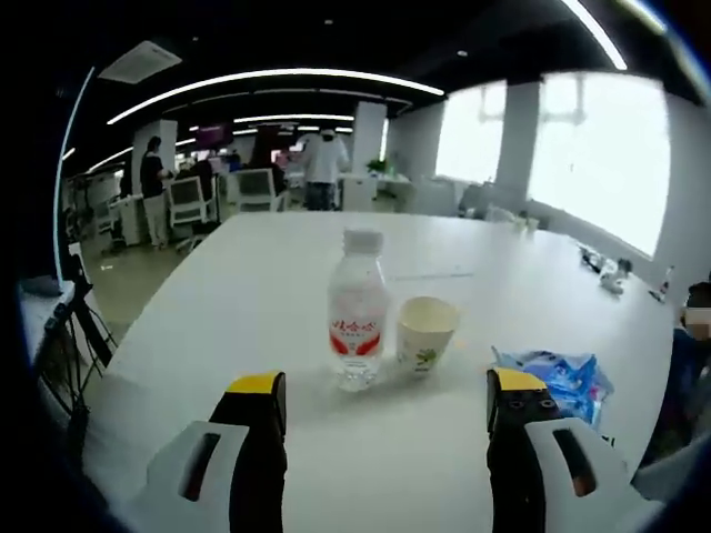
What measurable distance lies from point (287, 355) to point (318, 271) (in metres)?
0.242

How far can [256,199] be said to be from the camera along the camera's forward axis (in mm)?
2193

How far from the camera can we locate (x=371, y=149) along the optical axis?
17.415ft

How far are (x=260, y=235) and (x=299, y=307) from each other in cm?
40.2

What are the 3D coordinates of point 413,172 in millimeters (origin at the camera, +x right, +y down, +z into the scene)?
(868, -2424, 5323)

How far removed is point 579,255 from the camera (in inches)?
36.83

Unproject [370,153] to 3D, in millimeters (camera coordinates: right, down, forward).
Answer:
(-188, -2960, 5354)

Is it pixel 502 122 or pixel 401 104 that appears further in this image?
pixel 401 104

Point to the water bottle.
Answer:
[358,324]

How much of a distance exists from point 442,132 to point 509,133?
192.6 centimetres

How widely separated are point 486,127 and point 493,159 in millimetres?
593

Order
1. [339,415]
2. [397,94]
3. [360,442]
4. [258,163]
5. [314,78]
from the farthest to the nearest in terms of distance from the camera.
[397,94]
[314,78]
[258,163]
[339,415]
[360,442]

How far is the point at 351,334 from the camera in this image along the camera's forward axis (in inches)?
7.62

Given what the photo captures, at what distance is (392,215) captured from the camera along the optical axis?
40.10 inches

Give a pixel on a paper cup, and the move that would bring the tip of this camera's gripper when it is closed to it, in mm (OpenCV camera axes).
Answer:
(426, 333), offset (50, 10, 100)

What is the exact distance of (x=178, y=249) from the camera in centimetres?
230.5

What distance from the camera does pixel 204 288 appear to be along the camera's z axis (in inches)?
14.69

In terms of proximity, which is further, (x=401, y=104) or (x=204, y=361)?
(x=401, y=104)

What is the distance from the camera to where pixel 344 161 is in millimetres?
2627
